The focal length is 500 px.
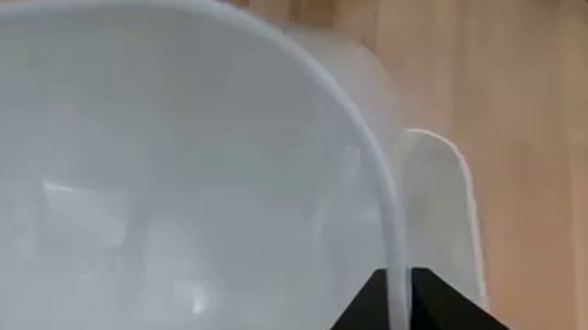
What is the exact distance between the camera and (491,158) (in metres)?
0.29

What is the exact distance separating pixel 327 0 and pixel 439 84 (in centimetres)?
10.7

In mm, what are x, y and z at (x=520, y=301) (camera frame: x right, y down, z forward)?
(123, 74, 253)

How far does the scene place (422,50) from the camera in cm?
32.8

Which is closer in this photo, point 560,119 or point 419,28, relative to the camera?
point 560,119

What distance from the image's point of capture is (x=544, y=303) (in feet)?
0.82

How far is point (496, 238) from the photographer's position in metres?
0.27

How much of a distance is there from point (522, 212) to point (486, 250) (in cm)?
3.0

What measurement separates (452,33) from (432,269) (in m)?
0.16

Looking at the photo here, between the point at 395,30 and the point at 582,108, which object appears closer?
the point at 582,108

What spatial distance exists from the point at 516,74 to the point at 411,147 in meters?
0.08

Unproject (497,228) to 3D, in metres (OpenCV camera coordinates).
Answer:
(0.116, 0.036, 0.271)

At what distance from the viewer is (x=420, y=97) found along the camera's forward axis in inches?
12.44

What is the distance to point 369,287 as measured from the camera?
0.09 meters

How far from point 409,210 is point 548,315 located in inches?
3.79

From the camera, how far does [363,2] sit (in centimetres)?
35.7

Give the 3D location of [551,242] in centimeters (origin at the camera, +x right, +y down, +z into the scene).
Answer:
(14.3, 4.3, 25.9)

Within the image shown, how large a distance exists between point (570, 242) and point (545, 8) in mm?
154

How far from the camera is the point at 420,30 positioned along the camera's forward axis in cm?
33.4

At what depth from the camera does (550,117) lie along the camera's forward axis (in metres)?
0.28
